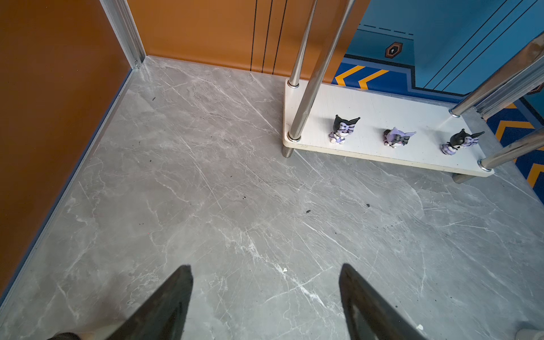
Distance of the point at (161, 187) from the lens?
about 38.0cm
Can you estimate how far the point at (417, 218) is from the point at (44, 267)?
about 70.0cm
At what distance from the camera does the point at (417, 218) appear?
about 42.9cm
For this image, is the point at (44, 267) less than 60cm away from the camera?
yes
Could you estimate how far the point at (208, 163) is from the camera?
about 42.0cm
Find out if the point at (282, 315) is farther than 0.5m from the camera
no
